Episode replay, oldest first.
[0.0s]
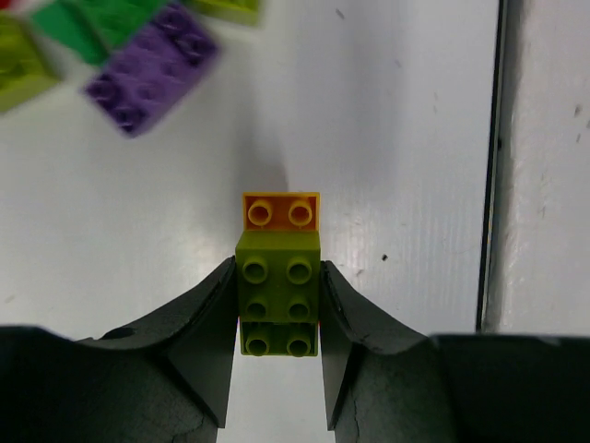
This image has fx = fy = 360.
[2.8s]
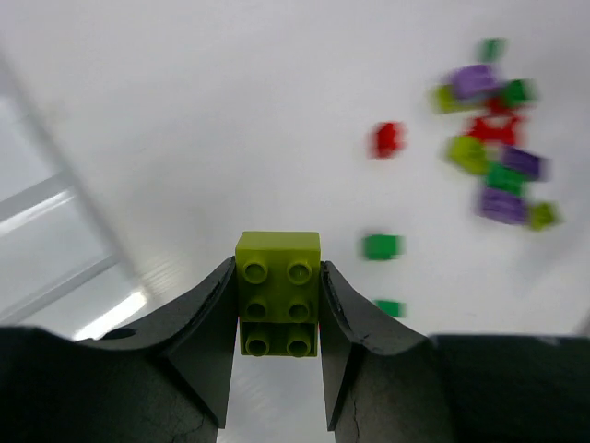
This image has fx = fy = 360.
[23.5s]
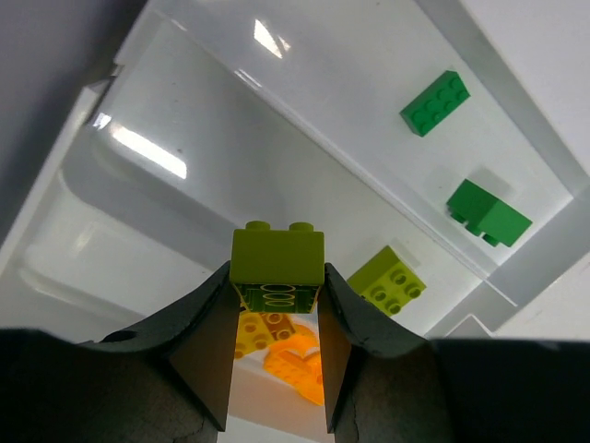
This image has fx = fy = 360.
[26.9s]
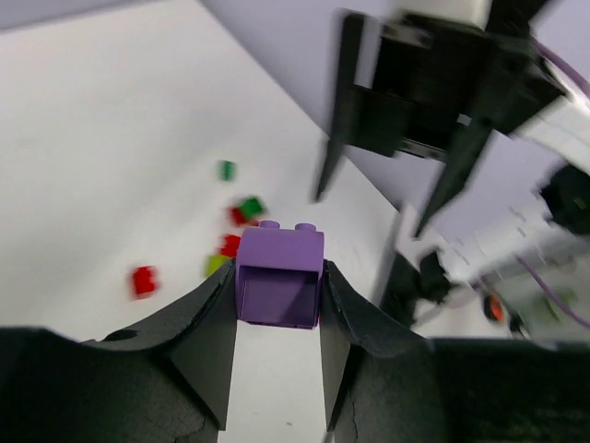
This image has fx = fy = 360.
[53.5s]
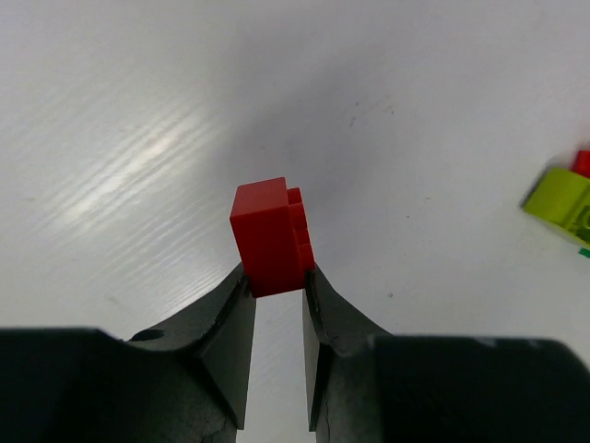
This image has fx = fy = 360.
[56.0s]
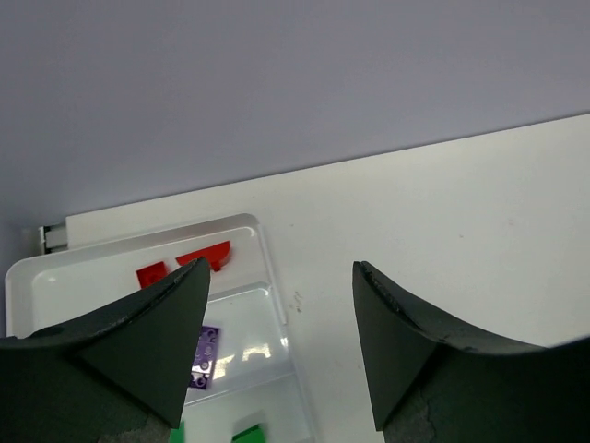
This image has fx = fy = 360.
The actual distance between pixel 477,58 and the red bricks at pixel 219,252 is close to 35.2 cm.
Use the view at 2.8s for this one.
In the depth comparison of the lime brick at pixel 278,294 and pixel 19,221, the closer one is the lime brick at pixel 278,294.
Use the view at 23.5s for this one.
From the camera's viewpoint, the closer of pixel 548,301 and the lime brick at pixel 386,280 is the lime brick at pixel 386,280.
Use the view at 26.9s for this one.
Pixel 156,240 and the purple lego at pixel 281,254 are 38.9 cm apart.
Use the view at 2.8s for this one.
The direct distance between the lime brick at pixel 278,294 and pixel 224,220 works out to 23.1 cm.
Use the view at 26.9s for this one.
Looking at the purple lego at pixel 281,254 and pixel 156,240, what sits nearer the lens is the purple lego at pixel 281,254.
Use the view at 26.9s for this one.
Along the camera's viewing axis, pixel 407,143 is 28.1 cm out.
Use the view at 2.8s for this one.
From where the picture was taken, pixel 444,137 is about 45.6 cm away.
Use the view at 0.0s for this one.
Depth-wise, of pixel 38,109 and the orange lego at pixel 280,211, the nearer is the orange lego at pixel 280,211.
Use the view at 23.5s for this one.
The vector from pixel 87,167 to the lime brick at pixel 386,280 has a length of 17.6 cm.
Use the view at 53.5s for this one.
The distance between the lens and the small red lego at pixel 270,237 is 12.1 cm.
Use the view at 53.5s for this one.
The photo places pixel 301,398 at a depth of 24.2 cm.
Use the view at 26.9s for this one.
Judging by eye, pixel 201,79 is 67.1 cm from the camera.
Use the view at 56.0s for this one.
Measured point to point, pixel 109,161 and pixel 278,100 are 18.6 cm apart.
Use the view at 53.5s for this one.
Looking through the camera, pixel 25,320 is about 19.6 cm away.
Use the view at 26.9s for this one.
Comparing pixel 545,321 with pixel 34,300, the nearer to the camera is pixel 34,300.
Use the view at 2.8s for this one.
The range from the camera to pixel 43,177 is 31.5 cm.
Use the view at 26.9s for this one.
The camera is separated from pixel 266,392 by 48.3 cm.
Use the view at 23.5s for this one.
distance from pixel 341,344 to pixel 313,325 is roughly 19.2 cm
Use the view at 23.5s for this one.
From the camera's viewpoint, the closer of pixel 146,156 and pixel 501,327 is pixel 146,156.
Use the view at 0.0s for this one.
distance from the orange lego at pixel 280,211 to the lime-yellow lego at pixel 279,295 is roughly 3.3 cm
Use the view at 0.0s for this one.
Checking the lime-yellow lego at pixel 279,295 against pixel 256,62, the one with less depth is the lime-yellow lego at pixel 279,295.
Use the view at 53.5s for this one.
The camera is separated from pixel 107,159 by 18.1 cm.
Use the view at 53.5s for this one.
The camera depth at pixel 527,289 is 24.9 cm.
